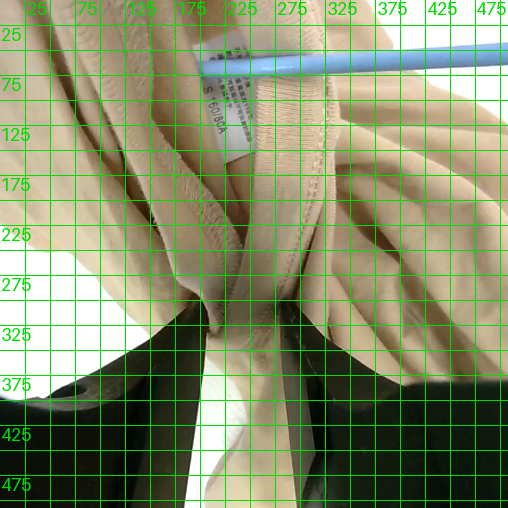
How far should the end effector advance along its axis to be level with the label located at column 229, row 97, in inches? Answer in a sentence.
The label located at column 229, row 97 lies ahead of the gripper tips, along the gripper axis, by 1.3 in.
